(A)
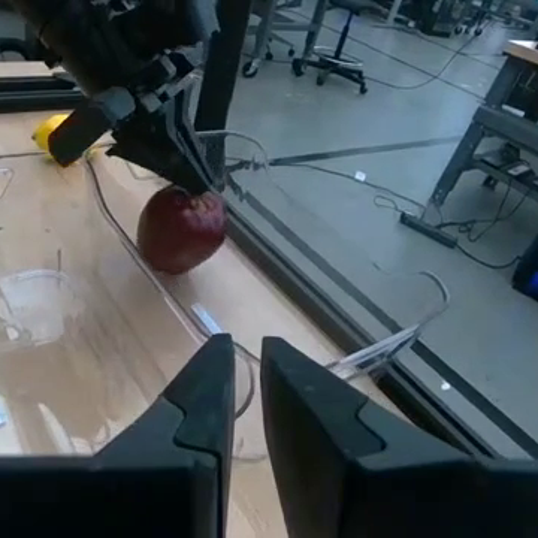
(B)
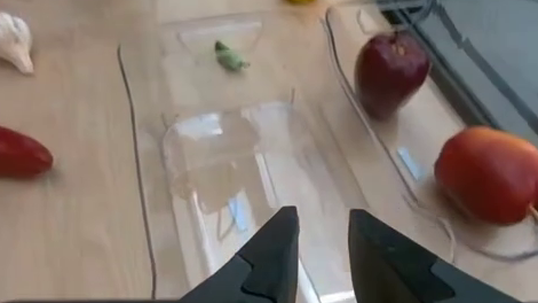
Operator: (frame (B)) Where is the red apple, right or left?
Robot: Right
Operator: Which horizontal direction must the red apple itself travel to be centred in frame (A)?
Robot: Right
